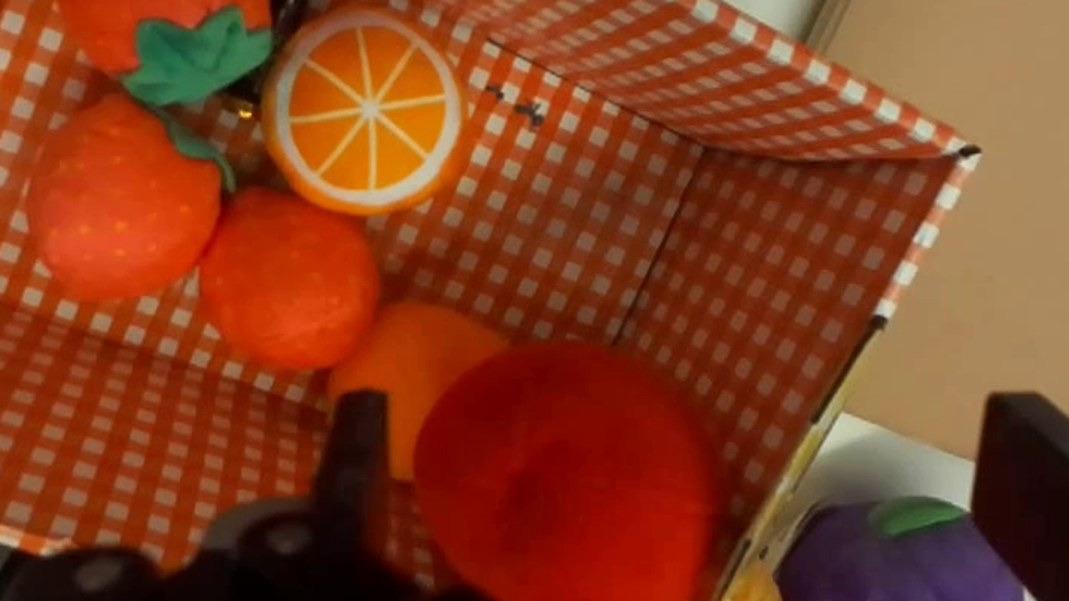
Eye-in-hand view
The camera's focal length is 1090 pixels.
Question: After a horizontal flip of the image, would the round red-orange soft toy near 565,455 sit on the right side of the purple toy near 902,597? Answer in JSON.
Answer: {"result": "yes"}

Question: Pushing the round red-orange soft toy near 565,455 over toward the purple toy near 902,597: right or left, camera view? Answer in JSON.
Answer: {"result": "right"}

